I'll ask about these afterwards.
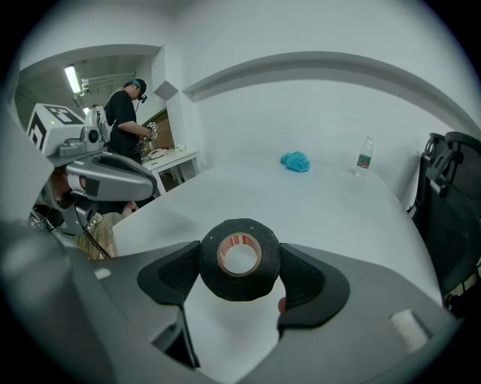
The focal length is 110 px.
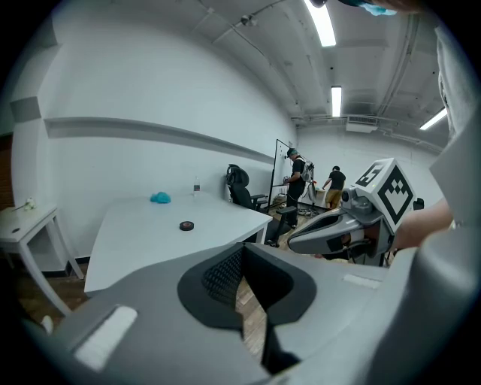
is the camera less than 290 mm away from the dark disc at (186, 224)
No
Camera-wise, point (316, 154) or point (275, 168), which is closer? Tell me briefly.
Should be point (275, 168).
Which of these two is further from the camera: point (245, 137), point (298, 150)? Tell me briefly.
Farther: point (298, 150)
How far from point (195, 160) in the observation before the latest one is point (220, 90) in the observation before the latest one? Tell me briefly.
My estimate is 774 mm.
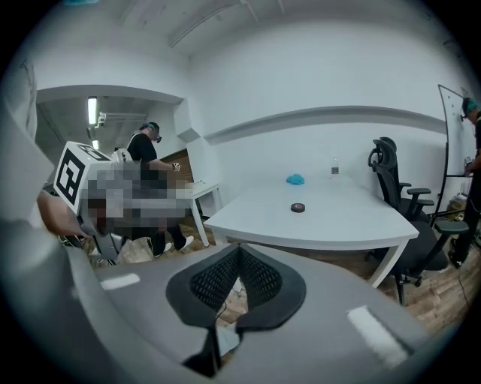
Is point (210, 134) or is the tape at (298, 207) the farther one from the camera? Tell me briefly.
Point (210, 134), I'd say.
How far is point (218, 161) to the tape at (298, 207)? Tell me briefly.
My estimate is 1487 mm.
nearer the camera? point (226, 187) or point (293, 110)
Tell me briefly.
Point (293, 110) is closer to the camera.
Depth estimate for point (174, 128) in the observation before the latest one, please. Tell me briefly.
Close to 1051 mm.
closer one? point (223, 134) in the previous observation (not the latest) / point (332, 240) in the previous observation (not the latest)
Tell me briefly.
Point (332, 240) in the previous observation (not the latest) is the nearer one.
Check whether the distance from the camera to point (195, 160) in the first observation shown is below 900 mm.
No
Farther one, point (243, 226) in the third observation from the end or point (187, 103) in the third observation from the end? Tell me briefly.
That would be point (187, 103) in the third observation from the end.
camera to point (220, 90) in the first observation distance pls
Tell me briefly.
Roughly 905 mm.
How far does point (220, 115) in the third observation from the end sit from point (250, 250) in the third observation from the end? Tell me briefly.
About 1240 mm, straight-line.
